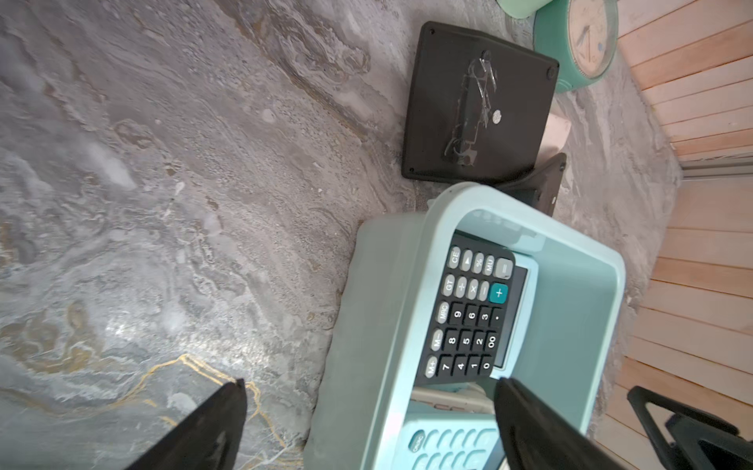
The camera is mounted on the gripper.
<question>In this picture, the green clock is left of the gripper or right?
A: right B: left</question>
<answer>A</answer>
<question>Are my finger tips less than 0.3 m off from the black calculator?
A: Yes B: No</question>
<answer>A</answer>
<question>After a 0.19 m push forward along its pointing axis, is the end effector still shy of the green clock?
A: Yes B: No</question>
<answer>A</answer>
